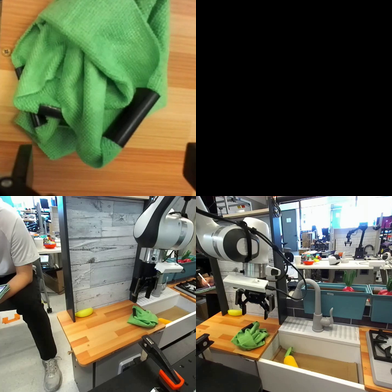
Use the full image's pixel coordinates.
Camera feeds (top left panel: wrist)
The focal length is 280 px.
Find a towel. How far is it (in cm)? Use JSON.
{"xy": [93, 43], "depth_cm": 20.2}
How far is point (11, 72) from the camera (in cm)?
22.8
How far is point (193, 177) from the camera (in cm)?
14.4
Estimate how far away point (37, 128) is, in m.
0.23
